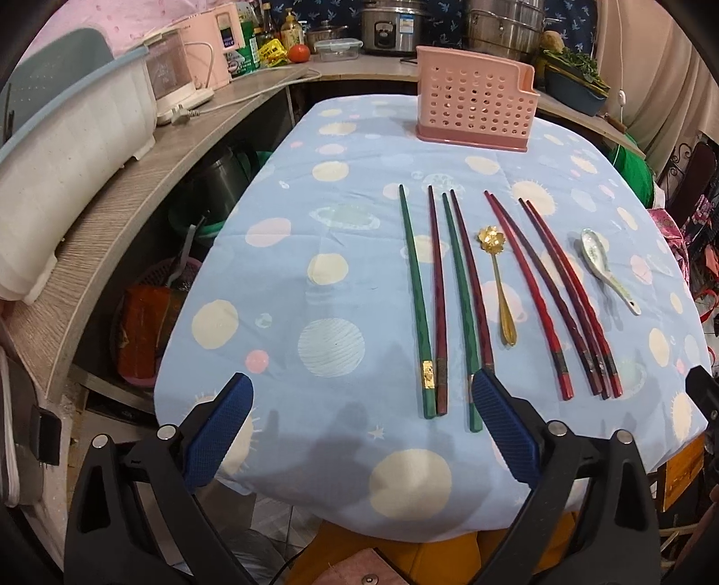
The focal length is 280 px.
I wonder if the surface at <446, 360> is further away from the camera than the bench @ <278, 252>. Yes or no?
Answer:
No
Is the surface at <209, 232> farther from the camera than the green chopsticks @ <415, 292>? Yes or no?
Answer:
Yes
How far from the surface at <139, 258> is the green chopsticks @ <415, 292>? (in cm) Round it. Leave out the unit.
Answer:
62
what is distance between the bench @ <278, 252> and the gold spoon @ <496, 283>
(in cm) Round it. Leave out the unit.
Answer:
20
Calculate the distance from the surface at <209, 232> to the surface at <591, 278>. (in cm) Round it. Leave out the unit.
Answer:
64
